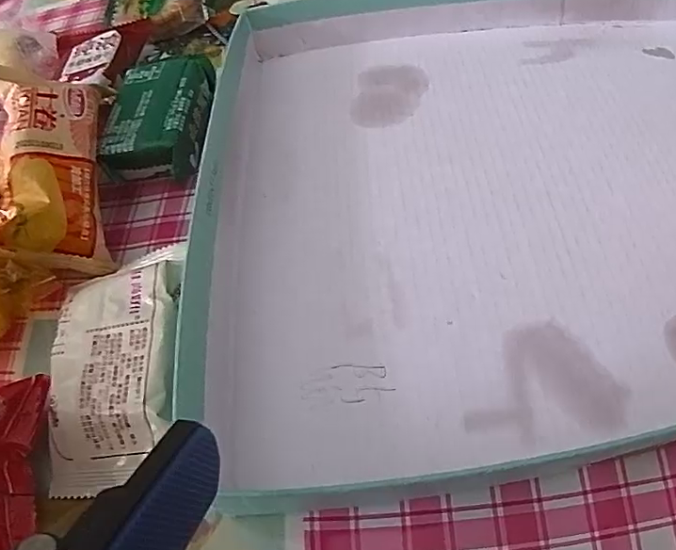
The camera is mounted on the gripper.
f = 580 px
[INFO] estimated depth of point <280, 102> (inches): 10.5
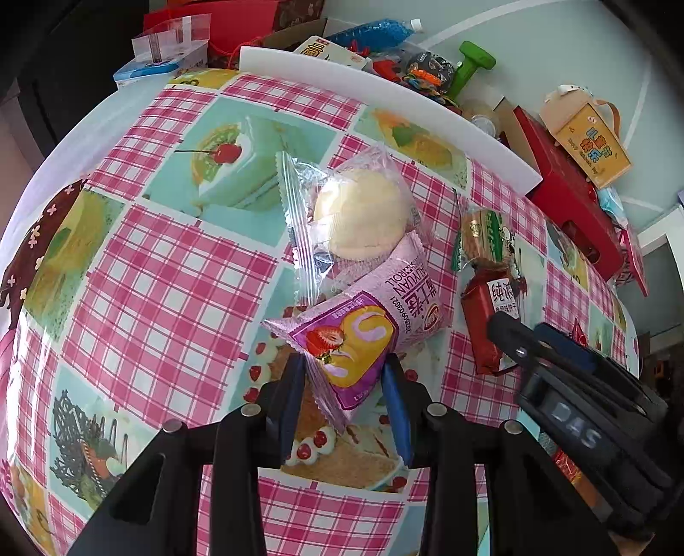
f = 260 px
[INFO] estimated depth of point <522, 232> (inches): 8.8
